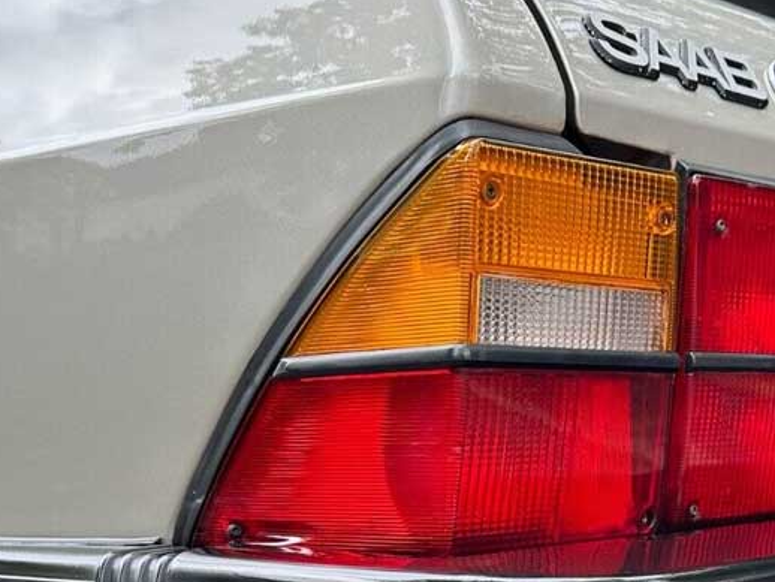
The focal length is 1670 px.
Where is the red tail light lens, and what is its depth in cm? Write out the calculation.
Location: (442, 463)
Edge pixels: (219, 485), (660, 442)
Size in pixels = √((660 - 219)² + (485 - 442)²) = 443 px
Actual size ≈ 29.3 cm
Distance = focal length × actual size / size in pixels = 1670 × 29.3 / 443 = 110.5 cm
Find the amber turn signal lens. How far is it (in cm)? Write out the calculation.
Location: (513, 258)
Edge pixels: (316, 308), (675, 229)
Size in pixels = √((675 - 316)² + (308 - 229)²) = 368 px
Actual size ≈ 23.9 cm
Distance = focal length × actual size / size in pixels = 1670 × 23.9 / 368 = 108.5 cm
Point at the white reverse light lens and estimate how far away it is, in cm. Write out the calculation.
Location: (569, 316)
Edge pixels: (478, 308), (663, 323)
Size in pixels = √((663 - 478)² + (323 - 308)²) = 186 px
Actual size ≈ 12.4 cm
Distance = focal length × actual size / size in pixels = 1670 × 12.4 / 186 = 111.3 cm
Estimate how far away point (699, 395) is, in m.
1.188
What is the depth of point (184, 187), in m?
1.134
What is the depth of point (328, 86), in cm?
109.4
